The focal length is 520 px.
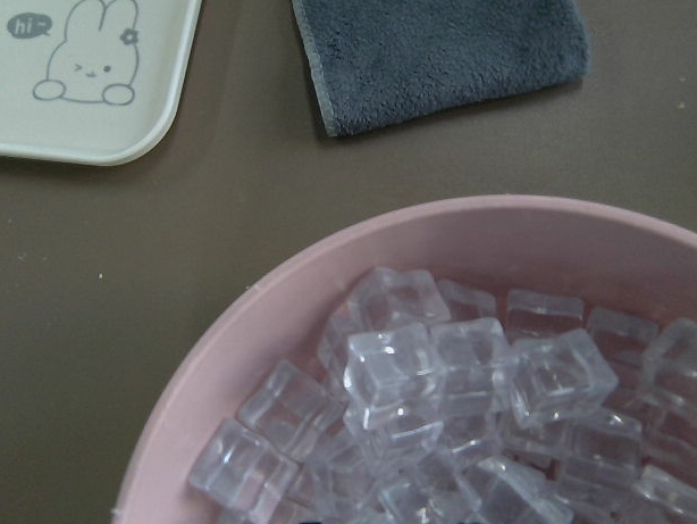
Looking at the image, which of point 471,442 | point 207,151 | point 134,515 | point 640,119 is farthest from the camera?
point 207,151

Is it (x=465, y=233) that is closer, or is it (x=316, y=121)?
(x=465, y=233)

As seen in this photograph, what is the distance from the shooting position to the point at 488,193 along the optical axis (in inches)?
9.37

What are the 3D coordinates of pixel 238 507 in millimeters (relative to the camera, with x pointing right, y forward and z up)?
(-34, 163, -77)

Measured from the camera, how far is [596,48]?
0.801 ft

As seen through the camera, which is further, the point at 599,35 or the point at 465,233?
the point at 599,35

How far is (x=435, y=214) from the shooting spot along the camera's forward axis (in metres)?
0.136

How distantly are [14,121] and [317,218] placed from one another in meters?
0.179

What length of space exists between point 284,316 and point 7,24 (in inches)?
10.61

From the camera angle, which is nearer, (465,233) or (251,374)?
(465,233)

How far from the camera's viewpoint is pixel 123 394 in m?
0.245

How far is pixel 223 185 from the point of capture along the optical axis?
25.8 cm

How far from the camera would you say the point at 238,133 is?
0.262 m

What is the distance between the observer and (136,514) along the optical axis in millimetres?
140

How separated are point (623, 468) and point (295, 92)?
0.210m

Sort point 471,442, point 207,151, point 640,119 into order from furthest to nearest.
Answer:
point 207,151 > point 640,119 > point 471,442

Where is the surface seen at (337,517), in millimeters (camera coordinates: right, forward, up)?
(-3, 166, -81)

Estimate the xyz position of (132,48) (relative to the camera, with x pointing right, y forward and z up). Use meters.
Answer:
(-0.116, 0.279, 0.114)

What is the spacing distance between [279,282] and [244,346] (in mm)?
26

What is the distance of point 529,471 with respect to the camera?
0.163m

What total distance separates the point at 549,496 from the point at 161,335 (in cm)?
17.8

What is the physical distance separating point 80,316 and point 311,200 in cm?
12.7

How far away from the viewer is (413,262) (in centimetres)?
16.2
